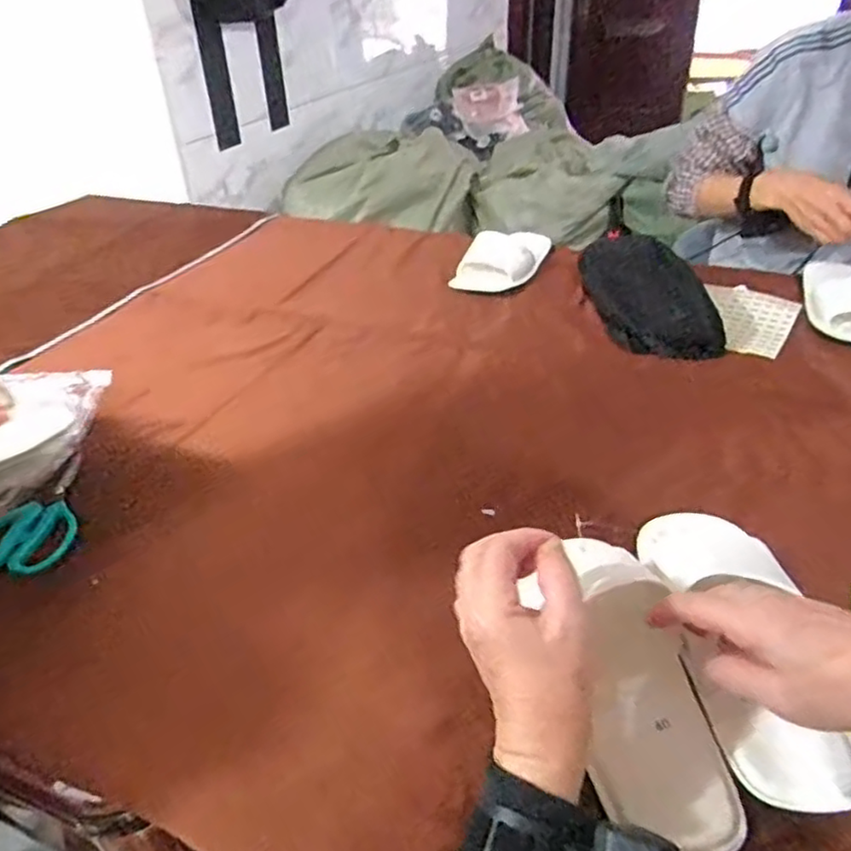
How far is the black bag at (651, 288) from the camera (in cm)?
90.0
